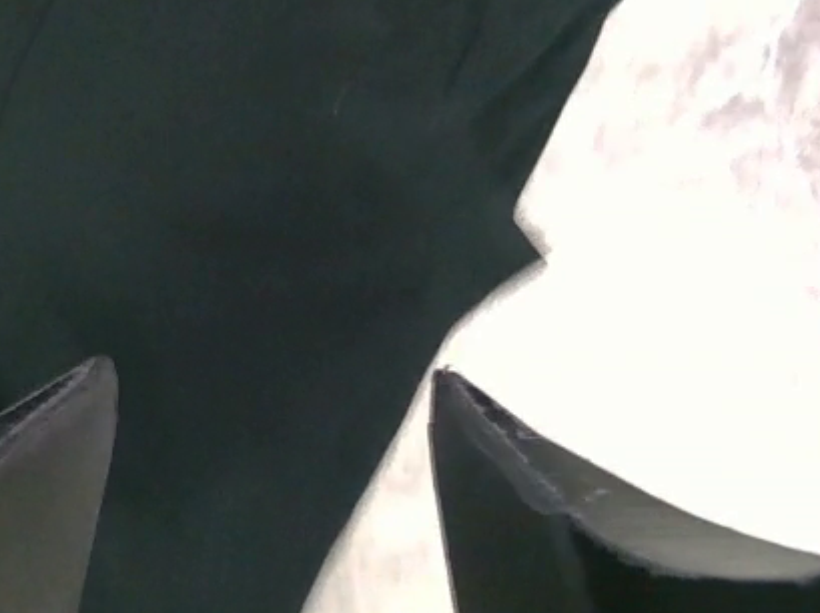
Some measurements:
lateral gap from the gripper to the black cloth near <187, 95>: left 1.5 in
forward reach from the jaw tips to the black cloth near <187, 95>: 6.0 in
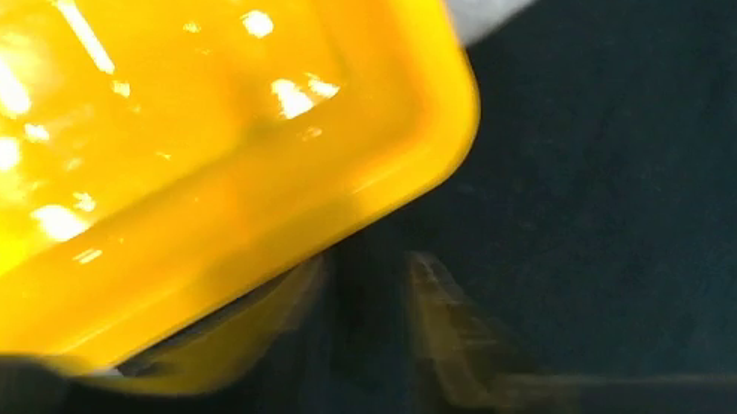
lateral gap from the gripper to the yellow tray near <191, 67>: left 2.1 in
forward reach from the jaw tips to the yellow tray near <191, 67>: 2.1 in
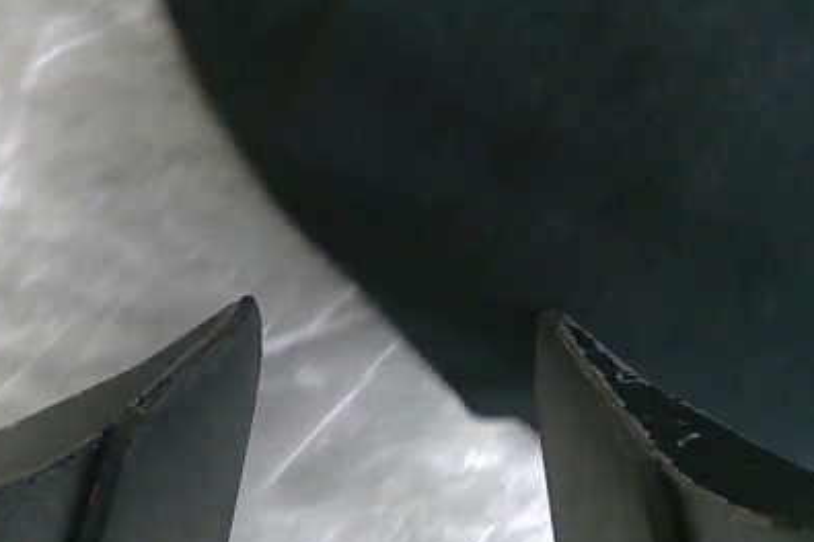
lateral gap from the gripper to the black cloth near <675, 40>: right 2.4 in
forward reach from the jaw tips to the black cloth near <675, 40>: 2.6 in
